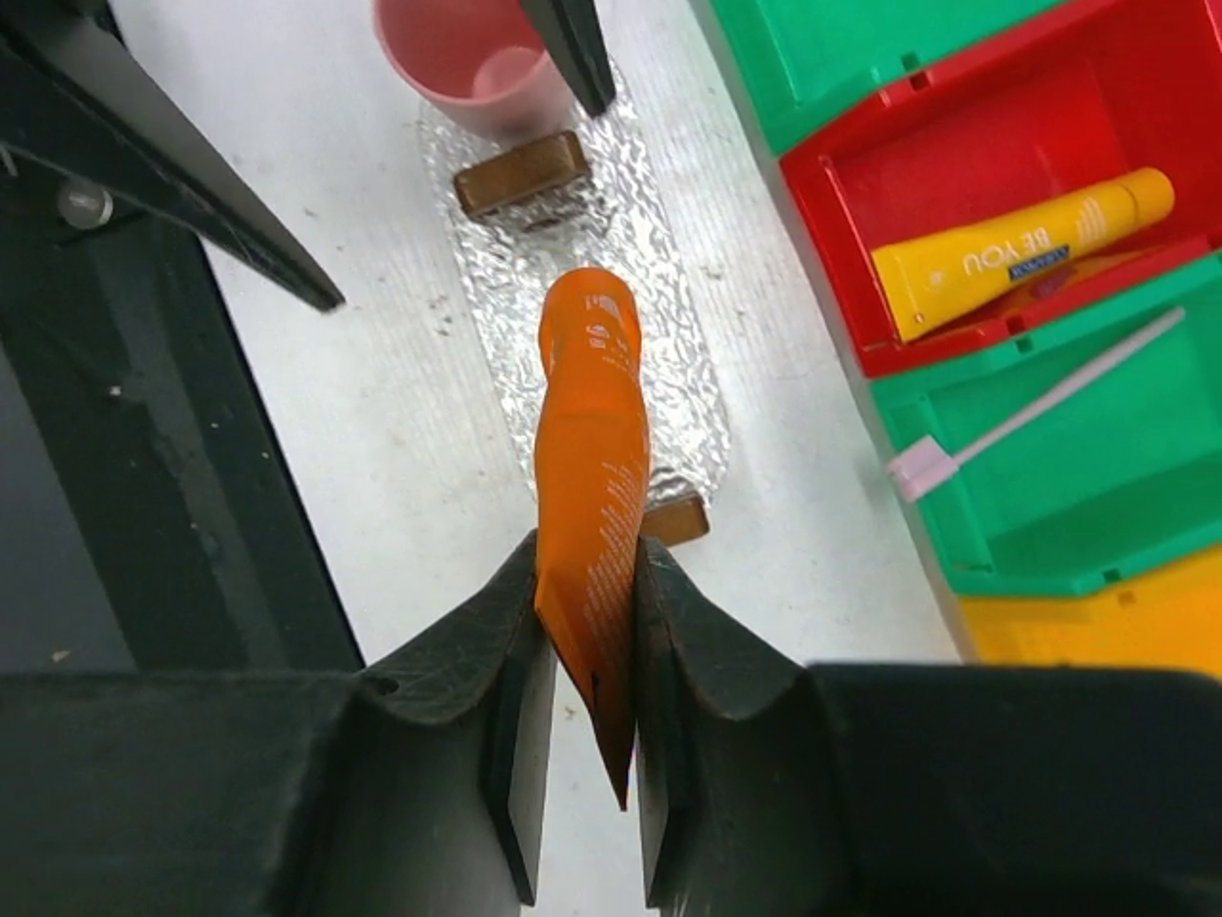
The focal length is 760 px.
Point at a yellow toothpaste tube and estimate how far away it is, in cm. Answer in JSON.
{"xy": [1003, 255], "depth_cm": 35.4}
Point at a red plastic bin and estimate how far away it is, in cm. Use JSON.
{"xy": [898, 163], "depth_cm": 39.1}
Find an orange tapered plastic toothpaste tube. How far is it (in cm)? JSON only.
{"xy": [589, 430], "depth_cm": 13.9}
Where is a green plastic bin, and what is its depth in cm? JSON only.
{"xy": [1127, 499], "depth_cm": 38.4}
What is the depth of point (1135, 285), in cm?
31.9
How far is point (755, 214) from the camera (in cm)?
40.2
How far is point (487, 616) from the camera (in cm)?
9.7
